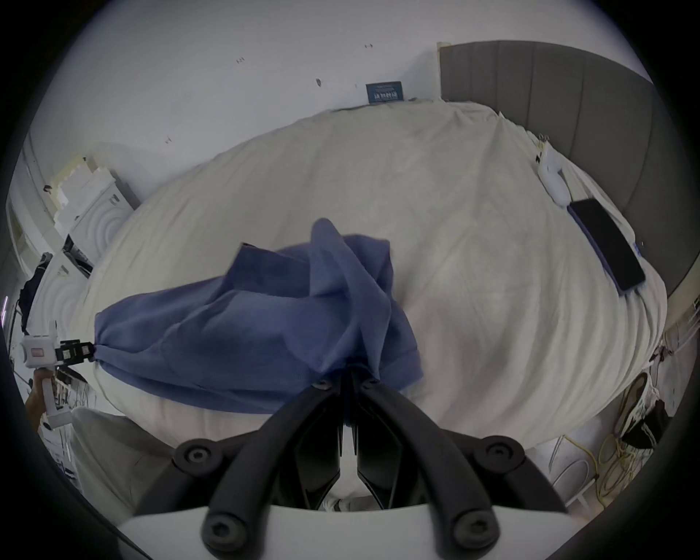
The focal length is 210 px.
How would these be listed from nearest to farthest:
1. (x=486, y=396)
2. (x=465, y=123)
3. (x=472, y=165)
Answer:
(x=486, y=396) → (x=472, y=165) → (x=465, y=123)

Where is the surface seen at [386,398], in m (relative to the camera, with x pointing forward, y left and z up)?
(0.072, -0.014, -0.046)

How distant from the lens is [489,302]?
0.15 m

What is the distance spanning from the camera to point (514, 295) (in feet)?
0.48

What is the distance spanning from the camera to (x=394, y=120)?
0.45 metres

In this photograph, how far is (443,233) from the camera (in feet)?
0.66

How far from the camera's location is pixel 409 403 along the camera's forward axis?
0.227 ft

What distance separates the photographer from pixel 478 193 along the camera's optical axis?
224 millimetres

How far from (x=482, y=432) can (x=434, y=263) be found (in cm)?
14.9

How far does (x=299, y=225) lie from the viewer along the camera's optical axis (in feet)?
0.84

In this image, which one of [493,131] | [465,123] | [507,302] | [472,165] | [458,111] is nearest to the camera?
[507,302]

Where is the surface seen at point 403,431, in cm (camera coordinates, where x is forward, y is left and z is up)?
(5.4, -1.7, -4.8)

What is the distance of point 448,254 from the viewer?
0.604 ft

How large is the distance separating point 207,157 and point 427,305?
1424 millimetres

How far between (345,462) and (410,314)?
127 mm

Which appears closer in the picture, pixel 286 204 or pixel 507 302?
pixel 507 302

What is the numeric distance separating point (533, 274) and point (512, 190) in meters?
0.15

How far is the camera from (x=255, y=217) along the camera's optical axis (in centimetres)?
29.3

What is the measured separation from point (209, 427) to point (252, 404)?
6.1 cm

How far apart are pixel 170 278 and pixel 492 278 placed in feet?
1.47

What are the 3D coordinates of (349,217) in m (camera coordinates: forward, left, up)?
(0.245, 0.001, 0.077)

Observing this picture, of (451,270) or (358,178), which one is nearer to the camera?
(451,270)

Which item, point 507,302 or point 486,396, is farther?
point 507,302
